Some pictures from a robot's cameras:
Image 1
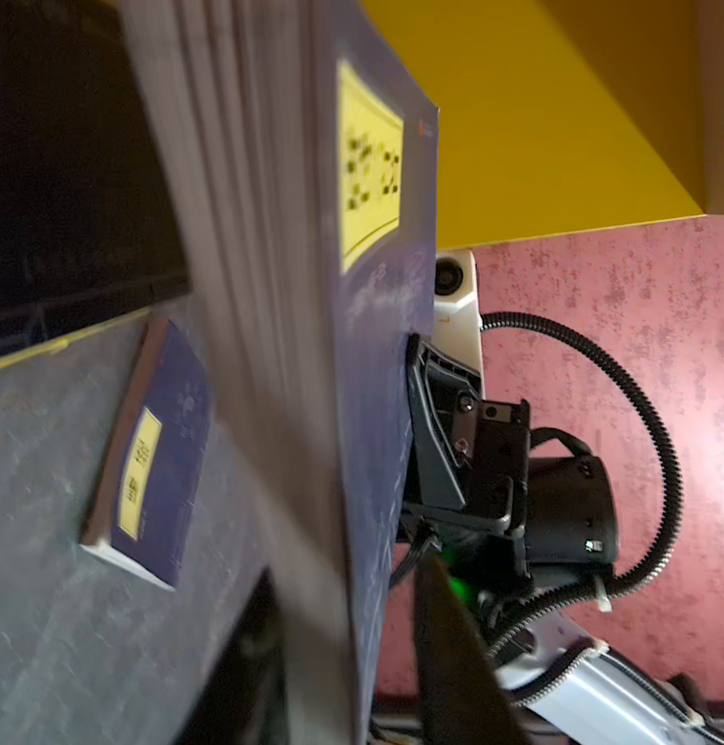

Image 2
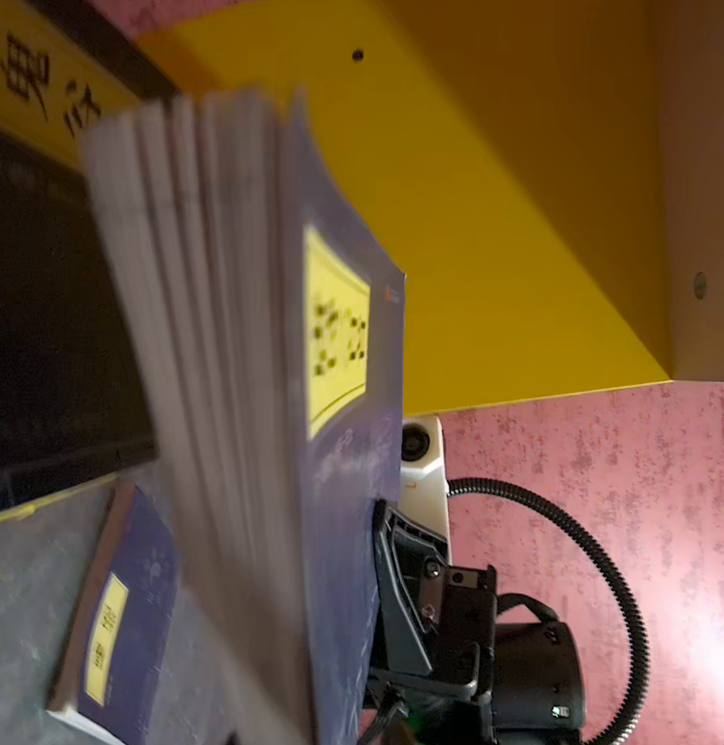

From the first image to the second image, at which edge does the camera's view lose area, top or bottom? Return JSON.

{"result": "bottom"}

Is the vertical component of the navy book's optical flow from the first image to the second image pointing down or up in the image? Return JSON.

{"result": "down"}

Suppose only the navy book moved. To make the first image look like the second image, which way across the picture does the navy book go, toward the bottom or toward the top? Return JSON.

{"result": "toward the bottom"}

